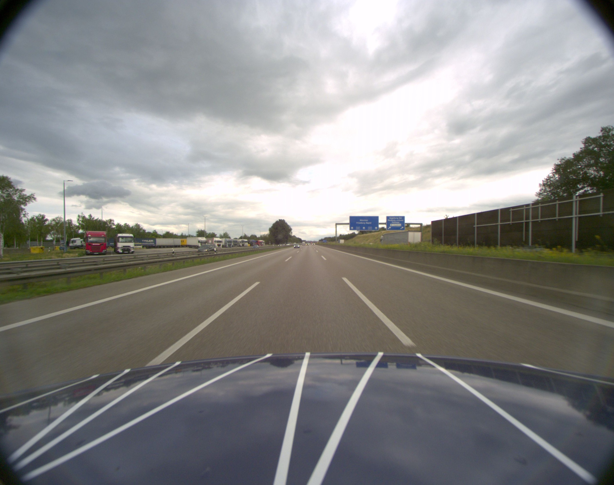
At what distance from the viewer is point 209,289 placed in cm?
823

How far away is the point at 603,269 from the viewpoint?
519 cm

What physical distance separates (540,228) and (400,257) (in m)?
30.6

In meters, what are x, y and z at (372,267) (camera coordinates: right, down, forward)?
(4.00, 1.41, 13.37)

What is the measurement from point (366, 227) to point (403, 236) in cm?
2086

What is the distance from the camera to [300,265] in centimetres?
1530

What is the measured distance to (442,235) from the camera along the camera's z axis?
51.7m

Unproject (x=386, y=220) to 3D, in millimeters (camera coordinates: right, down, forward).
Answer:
(23148, -7119, 63876)

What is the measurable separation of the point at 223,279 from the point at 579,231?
1541 inches

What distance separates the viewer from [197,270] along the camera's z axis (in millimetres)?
14547

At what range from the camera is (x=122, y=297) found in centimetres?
729

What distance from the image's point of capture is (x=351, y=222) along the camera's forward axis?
211ft

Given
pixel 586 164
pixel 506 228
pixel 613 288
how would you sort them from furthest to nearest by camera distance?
pixel 586 164
pixel 506 228
pixel 613 288

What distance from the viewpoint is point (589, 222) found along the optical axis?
24.5 m

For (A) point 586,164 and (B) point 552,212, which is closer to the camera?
(B) point 552,212

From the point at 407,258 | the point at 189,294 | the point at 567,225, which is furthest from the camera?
the point at 567,225

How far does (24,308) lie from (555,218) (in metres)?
45.5

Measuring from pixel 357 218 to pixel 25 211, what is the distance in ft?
202

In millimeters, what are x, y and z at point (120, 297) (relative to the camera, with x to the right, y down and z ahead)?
(-6331, 1776, 7276)

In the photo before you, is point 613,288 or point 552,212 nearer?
point 613,288

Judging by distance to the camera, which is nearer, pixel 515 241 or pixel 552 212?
pixel 552 212

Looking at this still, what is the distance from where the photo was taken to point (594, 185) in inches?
2204

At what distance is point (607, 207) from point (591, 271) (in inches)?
1248
